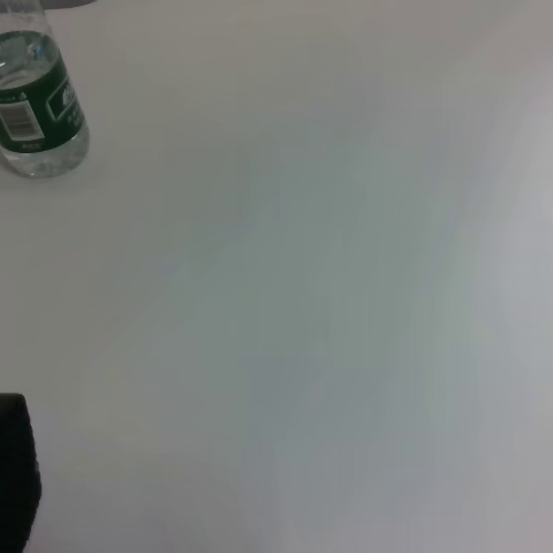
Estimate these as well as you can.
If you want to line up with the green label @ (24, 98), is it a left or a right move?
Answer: It's left for the green label @ (24, 98).
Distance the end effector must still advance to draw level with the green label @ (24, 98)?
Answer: The green label @ (24, 98) is 34.5 centimetres ahead.
